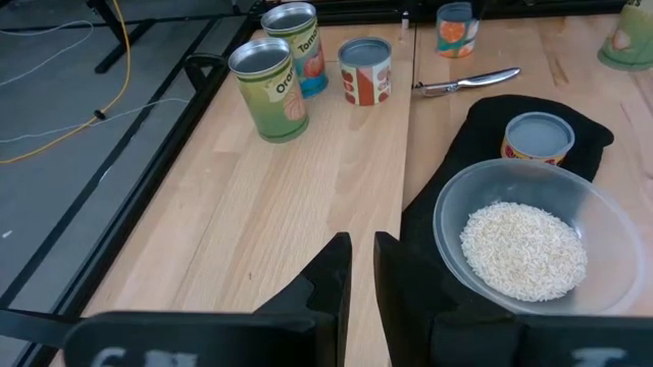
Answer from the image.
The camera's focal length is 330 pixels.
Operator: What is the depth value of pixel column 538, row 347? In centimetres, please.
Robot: About 3.6 cm.
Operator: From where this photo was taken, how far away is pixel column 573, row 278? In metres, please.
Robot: Around 0.278 m.
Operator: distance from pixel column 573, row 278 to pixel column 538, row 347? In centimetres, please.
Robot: I get 31.2 cm.
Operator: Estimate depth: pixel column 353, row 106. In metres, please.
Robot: Around 0.428 m.
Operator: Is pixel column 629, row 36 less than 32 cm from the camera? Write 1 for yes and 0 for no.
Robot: 0
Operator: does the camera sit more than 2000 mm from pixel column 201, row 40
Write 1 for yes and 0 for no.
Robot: 1
